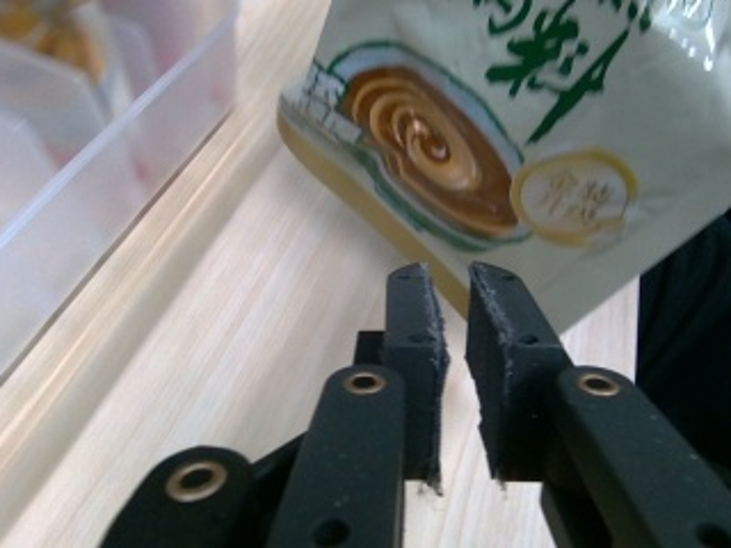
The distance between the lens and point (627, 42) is 4.3 inches.
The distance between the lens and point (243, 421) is 6.5 inches.
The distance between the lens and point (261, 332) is 7.2 inches.
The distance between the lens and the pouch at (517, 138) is 5.2 inches.
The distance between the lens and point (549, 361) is 3.0 inches.
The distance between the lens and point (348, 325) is 7.4 inches.
